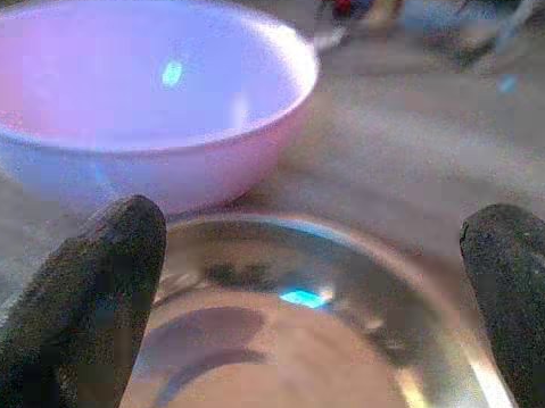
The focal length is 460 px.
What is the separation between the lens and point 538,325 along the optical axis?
0.072 m

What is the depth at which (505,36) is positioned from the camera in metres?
0.396

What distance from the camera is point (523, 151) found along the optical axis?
256 millimetres

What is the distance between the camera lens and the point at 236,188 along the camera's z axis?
16.9 centimetres

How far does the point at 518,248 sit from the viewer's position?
3.07 inches

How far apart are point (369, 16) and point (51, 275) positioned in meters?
0.395

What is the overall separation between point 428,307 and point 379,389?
2.9cm

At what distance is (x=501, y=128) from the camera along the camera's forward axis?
0.274 meters

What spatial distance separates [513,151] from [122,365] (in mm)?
246

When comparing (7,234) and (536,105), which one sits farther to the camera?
(536,105)

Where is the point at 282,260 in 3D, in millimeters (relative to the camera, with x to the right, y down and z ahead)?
(4, 20, 162)

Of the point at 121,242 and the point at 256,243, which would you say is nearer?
the point at 121,242

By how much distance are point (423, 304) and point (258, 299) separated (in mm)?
54

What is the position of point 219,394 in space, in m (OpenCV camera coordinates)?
(-0.015, 0.054, 0.131)

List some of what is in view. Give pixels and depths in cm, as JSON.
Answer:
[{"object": "steel bowl", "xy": [300, 384], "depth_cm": 13.7}]

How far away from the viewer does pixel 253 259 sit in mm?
162

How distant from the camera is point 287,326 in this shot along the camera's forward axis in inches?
5.94

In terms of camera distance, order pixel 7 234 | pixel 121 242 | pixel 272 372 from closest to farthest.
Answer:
pixel 121 242 < pixel 272 372 < pixel 7 234
